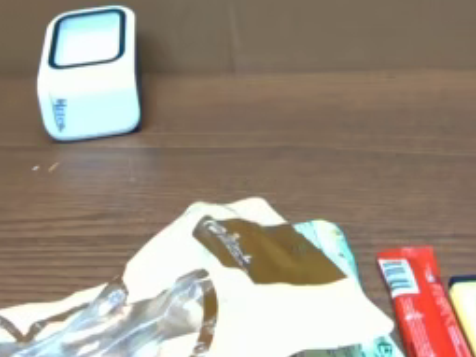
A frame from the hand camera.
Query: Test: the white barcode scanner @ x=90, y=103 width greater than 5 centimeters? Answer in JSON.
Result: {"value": true}
